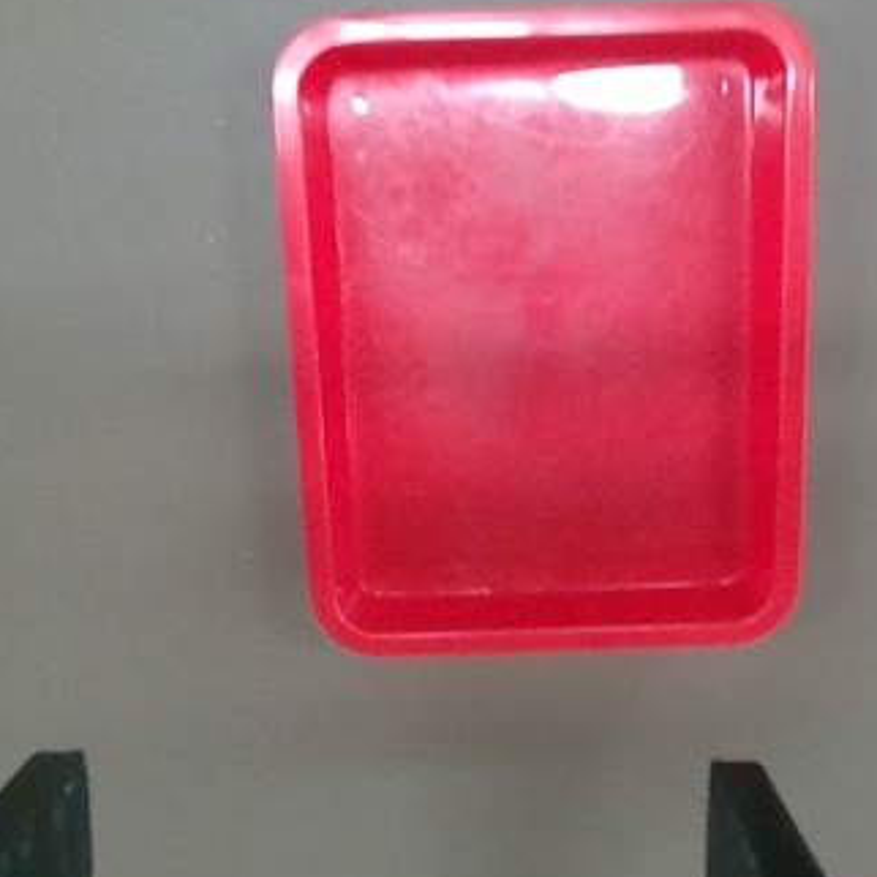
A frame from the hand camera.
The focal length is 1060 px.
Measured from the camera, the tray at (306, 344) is 53.9 cm away.
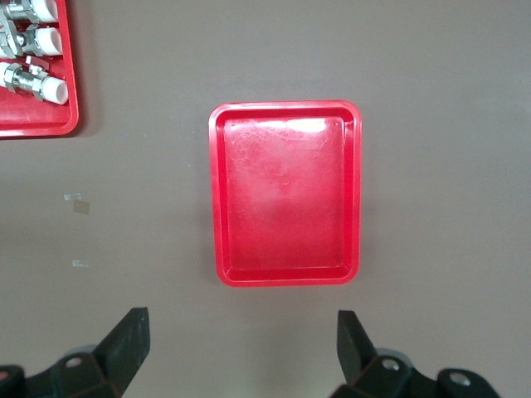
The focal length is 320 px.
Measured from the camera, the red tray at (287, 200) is 60.1 cm away.
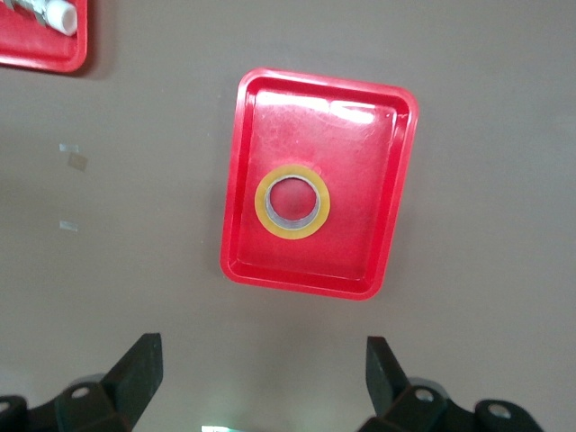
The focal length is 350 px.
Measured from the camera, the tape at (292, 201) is 56.6 cm away.
